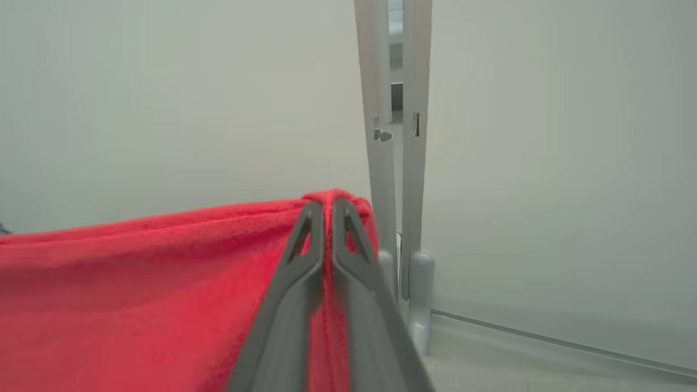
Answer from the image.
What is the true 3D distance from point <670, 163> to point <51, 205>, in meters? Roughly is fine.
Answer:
It comes to 1.06 meters.
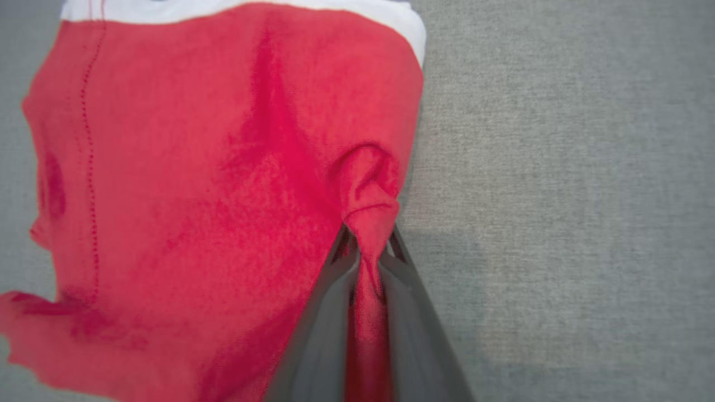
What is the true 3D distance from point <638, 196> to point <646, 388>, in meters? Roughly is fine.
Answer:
It comes to 0.08 meters.
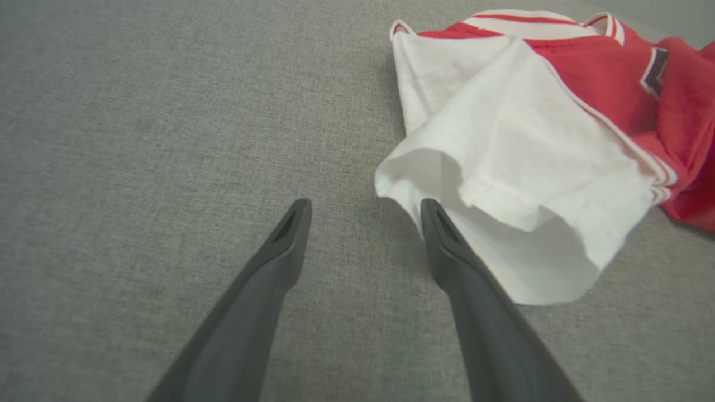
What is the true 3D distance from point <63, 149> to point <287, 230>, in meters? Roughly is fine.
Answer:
It comes to 0.12 meters.
